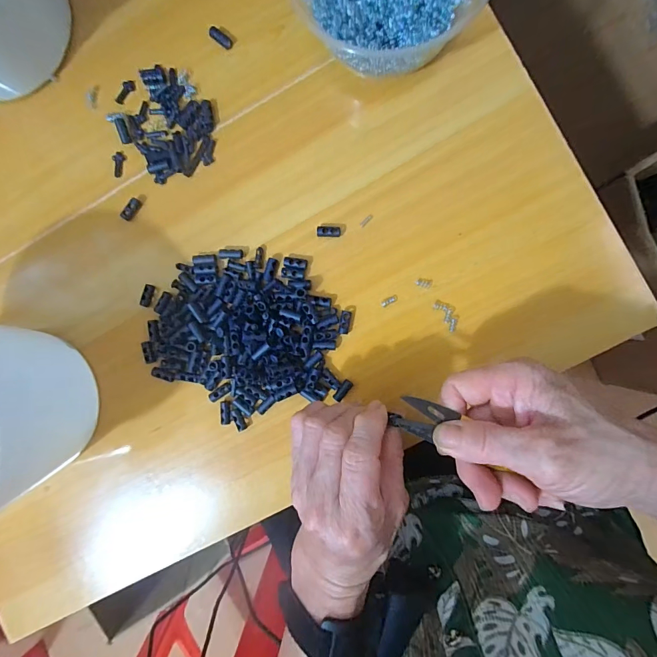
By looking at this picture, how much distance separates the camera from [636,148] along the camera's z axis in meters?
0.83

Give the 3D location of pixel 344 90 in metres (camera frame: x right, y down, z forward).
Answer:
(0.012, -0.184, 0.292)

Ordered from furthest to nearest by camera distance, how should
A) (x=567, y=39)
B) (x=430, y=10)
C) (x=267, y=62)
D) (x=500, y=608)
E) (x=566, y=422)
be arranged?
(x=567, y=39), (x=267, y=62), (x=430, y=10), (x=500, y=608), (x=566, y=422)

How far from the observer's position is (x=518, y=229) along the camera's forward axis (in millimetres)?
285

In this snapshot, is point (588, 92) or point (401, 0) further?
point (588, 92)

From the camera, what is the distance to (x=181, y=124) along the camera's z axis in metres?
0.31

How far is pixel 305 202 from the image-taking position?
0.30 meters

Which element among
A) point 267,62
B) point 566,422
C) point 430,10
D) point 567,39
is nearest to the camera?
point 566,422

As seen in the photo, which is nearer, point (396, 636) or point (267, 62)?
point (396, 636)

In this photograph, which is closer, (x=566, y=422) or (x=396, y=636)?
(x=566, y=422)

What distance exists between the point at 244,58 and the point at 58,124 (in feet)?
0.56

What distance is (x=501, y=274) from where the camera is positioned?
0.29 m

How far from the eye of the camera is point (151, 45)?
30.9 cm

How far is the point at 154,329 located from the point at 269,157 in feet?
0.55

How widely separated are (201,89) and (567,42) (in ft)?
3.07

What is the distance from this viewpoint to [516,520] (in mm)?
294

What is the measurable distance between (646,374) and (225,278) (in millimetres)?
656

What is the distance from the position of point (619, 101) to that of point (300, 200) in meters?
0.92

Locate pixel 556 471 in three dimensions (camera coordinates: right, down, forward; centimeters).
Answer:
(10.8, 6.8, 17.8)

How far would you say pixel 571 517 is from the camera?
0.32m

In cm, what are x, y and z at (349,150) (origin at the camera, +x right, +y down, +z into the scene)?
(1.6, -14.0, 29.5)

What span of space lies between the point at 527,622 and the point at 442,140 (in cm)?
32.7

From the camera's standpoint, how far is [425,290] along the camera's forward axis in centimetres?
29.1
